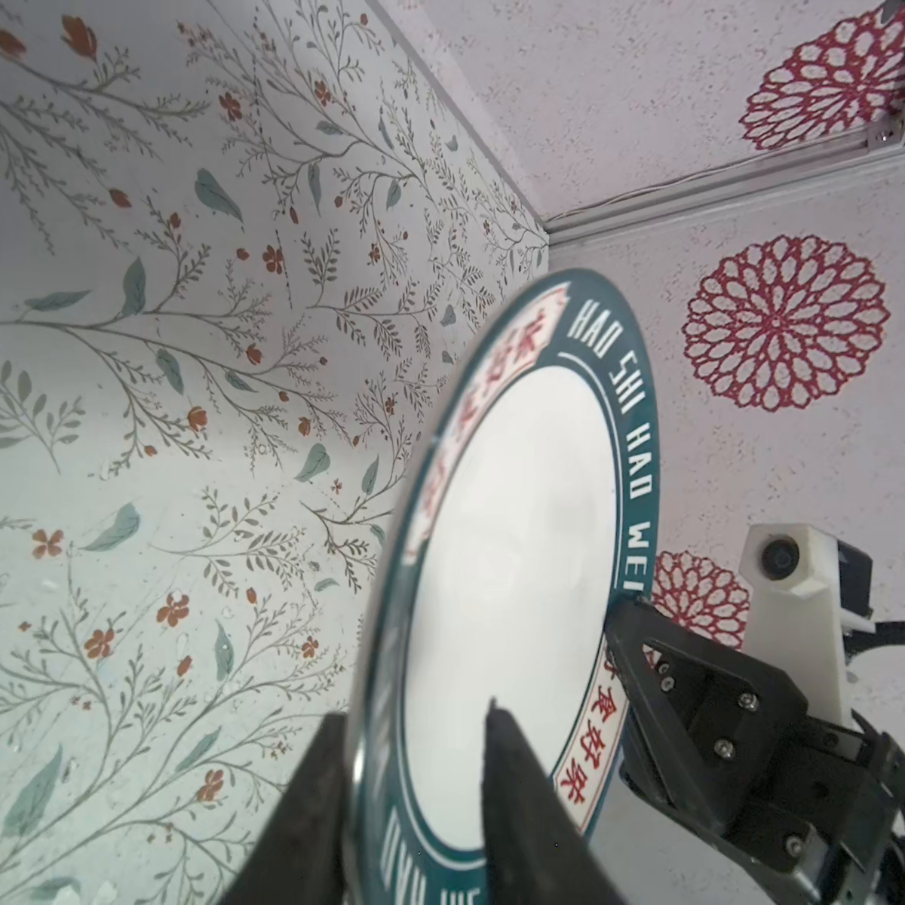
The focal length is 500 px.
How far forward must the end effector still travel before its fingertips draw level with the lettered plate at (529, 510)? 69 millimeters
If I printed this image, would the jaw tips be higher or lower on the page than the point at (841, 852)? Higher
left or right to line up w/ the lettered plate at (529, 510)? Right
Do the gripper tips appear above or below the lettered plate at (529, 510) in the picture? Below
